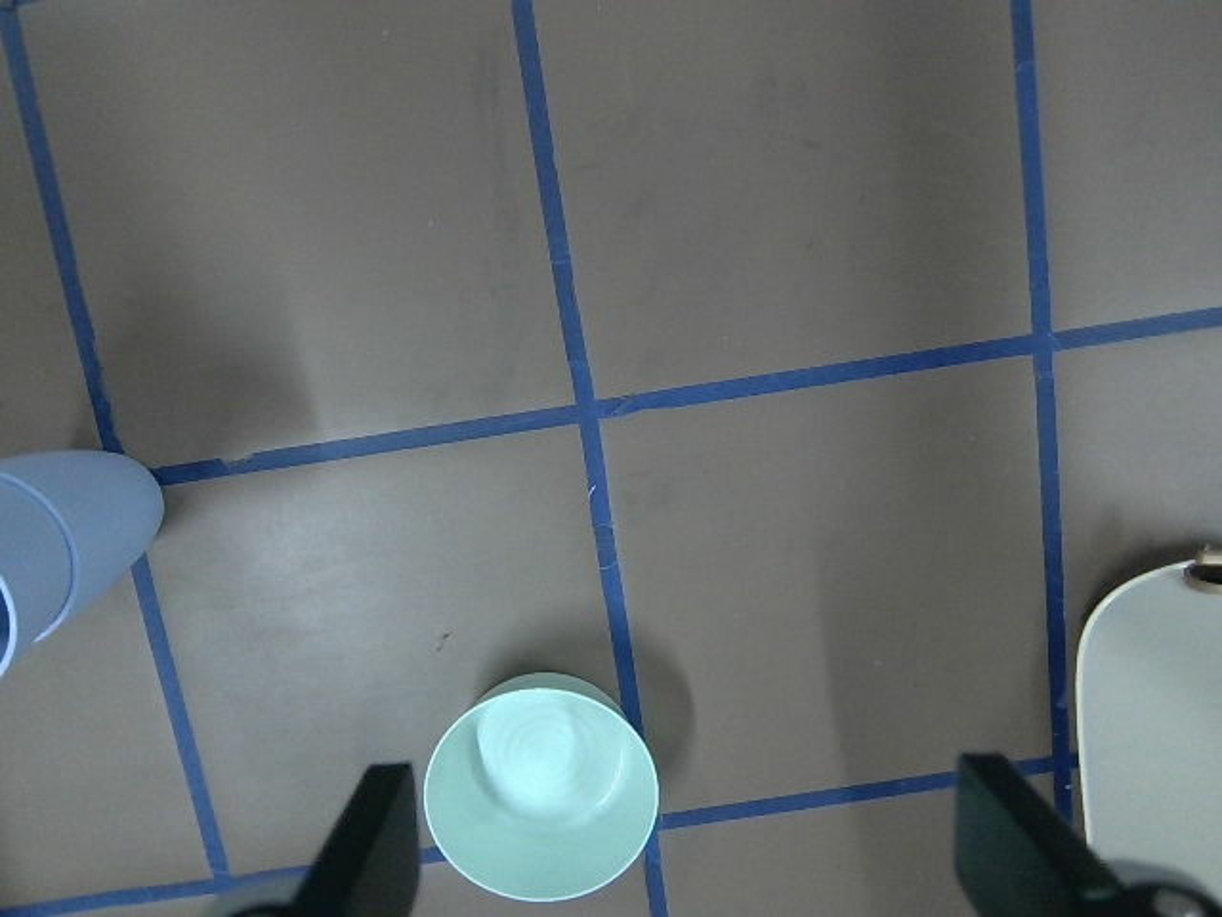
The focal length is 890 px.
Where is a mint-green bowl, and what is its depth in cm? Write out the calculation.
Location: (541, 782)
Edges: (451, 861), (630, 726)
Size in the image = sqrt((630 - 451)^2 + (861 - 726)^2) = 224 px
Actual size ≈ 11.4 cm
Distance = focal length * actual size / size in the image = 890 * 11.4 / 224 = 45.3 cm
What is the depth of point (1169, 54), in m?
0.427
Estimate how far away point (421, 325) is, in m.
0.446
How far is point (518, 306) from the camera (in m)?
0.445
